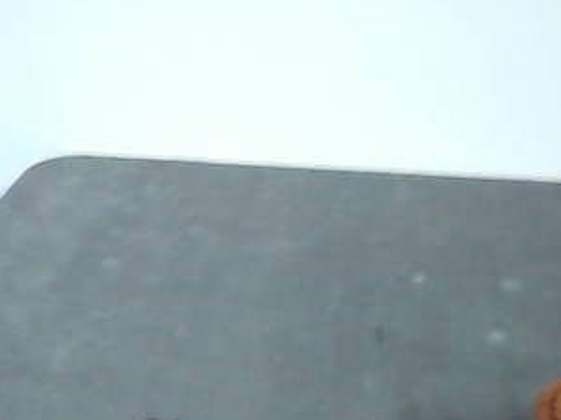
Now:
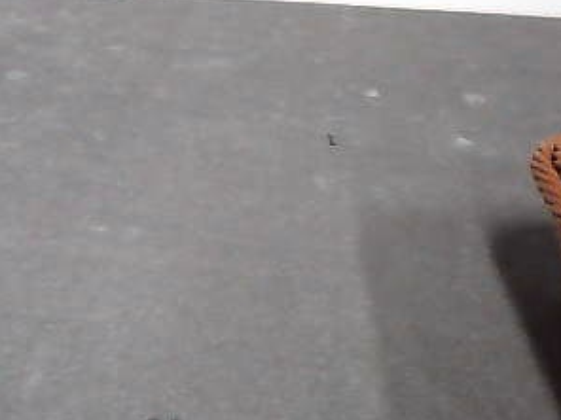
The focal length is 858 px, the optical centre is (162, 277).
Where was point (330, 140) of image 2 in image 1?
[378, 334]
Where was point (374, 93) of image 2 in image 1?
[420, 279]
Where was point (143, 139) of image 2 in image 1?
[216, 334]
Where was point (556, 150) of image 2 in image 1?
[555, 398]
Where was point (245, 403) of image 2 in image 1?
out of view
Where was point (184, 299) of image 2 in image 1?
out of view
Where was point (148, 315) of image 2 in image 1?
out of view
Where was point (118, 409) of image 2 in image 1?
out of view
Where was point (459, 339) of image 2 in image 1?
out of view
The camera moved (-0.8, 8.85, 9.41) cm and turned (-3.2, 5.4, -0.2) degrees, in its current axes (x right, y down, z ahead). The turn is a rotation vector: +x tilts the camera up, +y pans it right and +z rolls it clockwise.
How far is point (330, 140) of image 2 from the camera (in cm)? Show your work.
Match in image 1: (378, 334)
Lens distortion: small
With the camera's turn undone = (378, 334) rotated by (3.2, -5.4, 0.2) degrees = (293, 286)
Parallax in y = 286 − 140 = 146 px
Pixels from centre = 286 − 277 = 9 px
Depth = (focal length × move down − pixels from centre × move ahead) ÷ parallax = (858 × 8.85 − 9 × 9.41) ÷ 146 = (7593.3 − 84.69) ÷ 146 = 7508.61 ÷ 146 = 51.4 cm
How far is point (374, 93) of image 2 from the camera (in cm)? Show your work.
Match in image 1: (420, 279)
Lens distortion: small
With the camera's turn undone = (420, 279) rotated by (3.2, -5.4, 0.2) degrees = (334, 232)
Parallax in y = 232 − 93 = 139 px
Pixels from centre = 232 − 277 = -45 px
Depth = (focal length × move down − pixels from centre × move ahead) ÷ parallax = (858 × 8.85 − (-45) × 9.41) ÷ 139 = (7593.3 − (-423.45)) ÷ 139 = 8016.75 ÷ 139 = 57.7 cm
